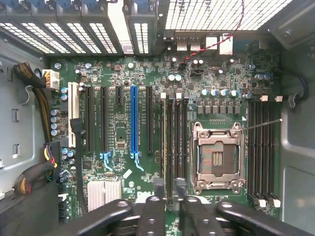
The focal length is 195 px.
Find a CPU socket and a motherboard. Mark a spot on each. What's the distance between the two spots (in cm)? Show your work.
CPU socket: pixel (216, 157), depth: about 27.3 cm
Motherboard: pixel (123, 128), depth: about 27.1 cm
Offset across the image: about 13.7 cm
Depth offset = 27.3 - 27.1 = 0.2 cm
Straight-line distance = sqrt(offset across the image^2 + depth offset^2) = sqrt(13.7^2 + 0.2^2) = 13.7 cm
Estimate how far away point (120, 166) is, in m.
0.27
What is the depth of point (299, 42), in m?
0.21
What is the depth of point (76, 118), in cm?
24.9
